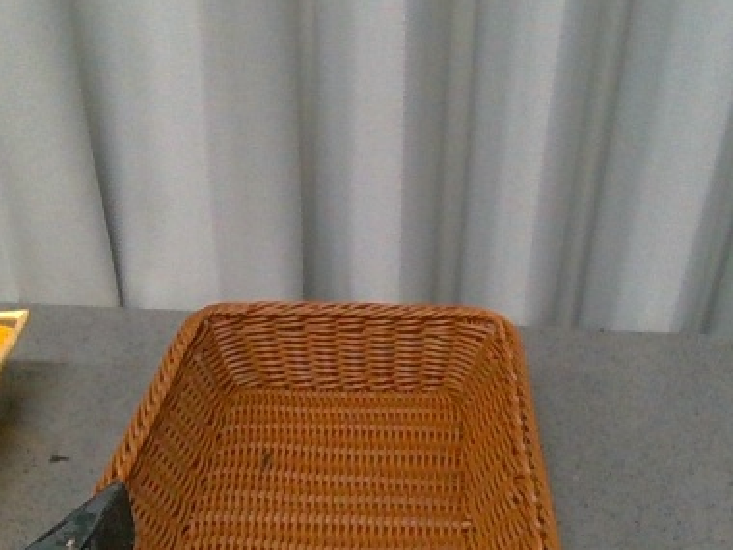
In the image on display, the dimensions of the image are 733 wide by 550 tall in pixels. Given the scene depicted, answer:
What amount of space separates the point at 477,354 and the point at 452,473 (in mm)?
107

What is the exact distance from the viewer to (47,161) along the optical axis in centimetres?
64.9

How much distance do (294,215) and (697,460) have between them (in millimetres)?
379

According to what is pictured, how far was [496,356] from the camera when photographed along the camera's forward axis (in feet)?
1.783

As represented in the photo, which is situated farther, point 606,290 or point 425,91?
point 606,290

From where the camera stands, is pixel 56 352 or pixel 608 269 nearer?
pixel 56 352

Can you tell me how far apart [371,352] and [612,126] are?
11.18 inches

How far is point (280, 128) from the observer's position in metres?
0.641

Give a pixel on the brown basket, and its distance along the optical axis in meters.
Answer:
(332, 512), 0.465 meters

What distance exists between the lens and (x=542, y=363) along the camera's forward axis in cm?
65.1

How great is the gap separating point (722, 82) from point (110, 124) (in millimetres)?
495

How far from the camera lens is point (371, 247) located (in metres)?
0.685

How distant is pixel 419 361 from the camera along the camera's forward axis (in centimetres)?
58.5

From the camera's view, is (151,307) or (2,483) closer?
(2,483)

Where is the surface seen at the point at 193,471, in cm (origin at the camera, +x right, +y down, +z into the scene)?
(-11.2, 12.7, 48.9)

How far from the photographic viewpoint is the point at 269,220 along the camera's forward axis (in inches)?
26.53

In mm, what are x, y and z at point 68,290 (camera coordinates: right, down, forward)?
(-281, 15, 724)

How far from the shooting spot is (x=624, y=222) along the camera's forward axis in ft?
2.239
